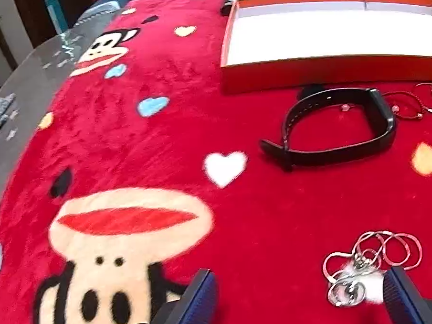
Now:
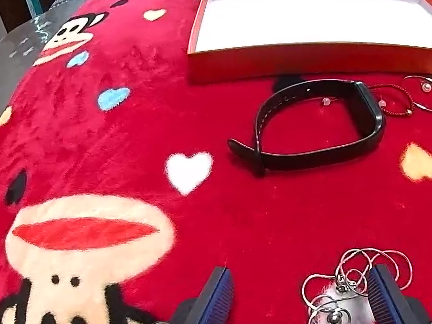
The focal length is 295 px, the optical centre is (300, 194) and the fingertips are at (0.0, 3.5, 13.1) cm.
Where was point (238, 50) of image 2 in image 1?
[266, 63]
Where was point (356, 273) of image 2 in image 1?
[371, 252]
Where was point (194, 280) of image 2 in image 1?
[228, 260]
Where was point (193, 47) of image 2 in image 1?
[225, 61]
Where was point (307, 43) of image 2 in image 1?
[327, 56]
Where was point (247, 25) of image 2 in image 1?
[273, 41]
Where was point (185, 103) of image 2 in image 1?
[219, 110]
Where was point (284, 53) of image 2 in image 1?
[307, 66]
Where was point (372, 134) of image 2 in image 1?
[384, 134]
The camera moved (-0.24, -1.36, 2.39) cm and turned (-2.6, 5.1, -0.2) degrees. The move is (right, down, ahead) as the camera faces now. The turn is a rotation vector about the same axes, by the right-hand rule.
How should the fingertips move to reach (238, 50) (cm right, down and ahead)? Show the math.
In image 1: (266, 63)
Lens distortion: too large to triangulate
Estimated depth ≈ 19.5 cm
Right of the camera ≈ -4.5 cm
Down from the camera ≈ -10.6 cm
Offset = (right, down, depth) - fingertips = (-4.5, -10.6, 19.5) - (0.0, 3.5, 13.1) = (-4.5, -14.1, 6.4) cm
Between the fingers? no
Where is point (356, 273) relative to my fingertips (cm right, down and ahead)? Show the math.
In image 1: (371, 252)
Lens distortion: small
Without the rotation = (371, 252) rotated by (2.6, -5.1, 0.2) degrees = (343, 238)
Shift in y = 238 - 273 = -35 px
Pixels from centre = 238 - 194 = 44 px
Depth = (focal length × move down - pixels from centre × move ahead) / shift = (295 × (-1.36) - 44 × 2.39) / (-35) = (-401.2 - 105.16) / (-35) = -506.36 / (-35) = 14.5 cm
Right of the camera ≈ 2.9 cm
Down from the camera ≈ 4.0 cm
Offset = (right, down, depth) - fingertips = (2.9, 4.0, 14.5) - (0.0, 3.5, 13.1) = (2.9, 0.5, 1.4) cm
Between the fingers? maybe
